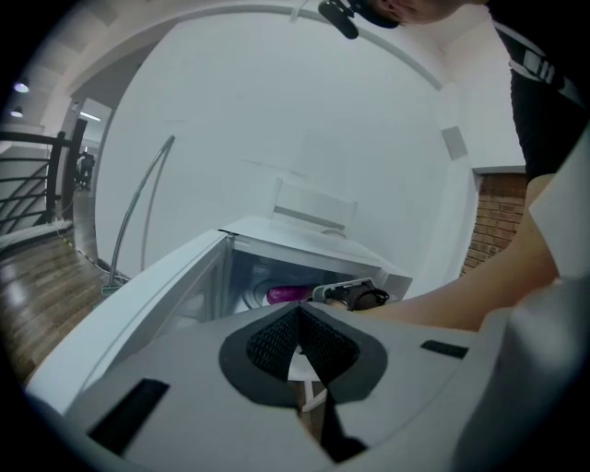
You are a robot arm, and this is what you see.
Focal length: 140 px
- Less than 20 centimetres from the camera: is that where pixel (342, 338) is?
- Yep
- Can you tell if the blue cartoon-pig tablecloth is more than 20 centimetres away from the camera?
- Not in the image
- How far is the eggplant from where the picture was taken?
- Around 34.9 centimetres
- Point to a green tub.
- Not in frame
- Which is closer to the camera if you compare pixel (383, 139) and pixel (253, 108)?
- Pixel (253, 108)
